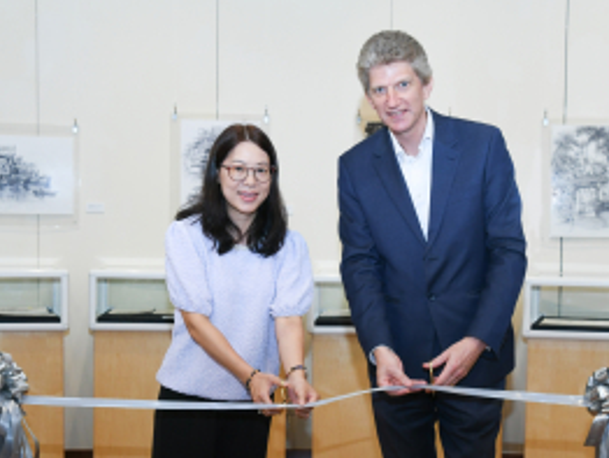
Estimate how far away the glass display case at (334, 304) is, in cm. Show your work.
Endpoints: (332, 276), (332, 333)
True size ≈ 32.0 cm
Apparent size = 333 - 276 = 57 px
Focal length ≈ 1090 px
Depth = focal length · true size / apparent size = 1090 · 32.0 / 57 = 611.9 cm
